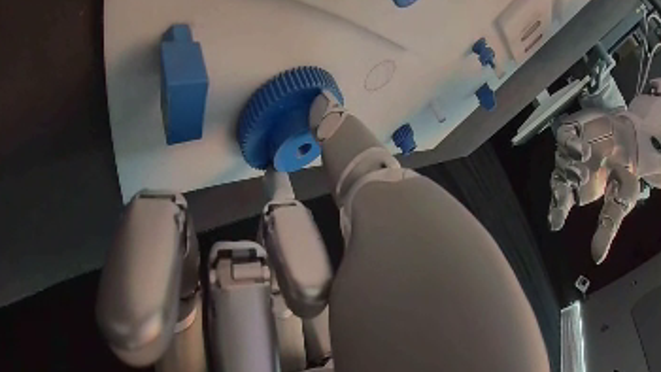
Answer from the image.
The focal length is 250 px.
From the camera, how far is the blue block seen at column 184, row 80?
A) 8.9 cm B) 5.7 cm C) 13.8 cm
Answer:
B) 5.7 cm
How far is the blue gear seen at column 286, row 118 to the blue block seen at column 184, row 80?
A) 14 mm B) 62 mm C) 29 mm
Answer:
B) 62 mm
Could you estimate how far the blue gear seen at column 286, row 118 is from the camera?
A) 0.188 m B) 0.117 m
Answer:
B) 0.117 m
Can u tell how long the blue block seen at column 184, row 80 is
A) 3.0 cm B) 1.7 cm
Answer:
A) 3.0 cm
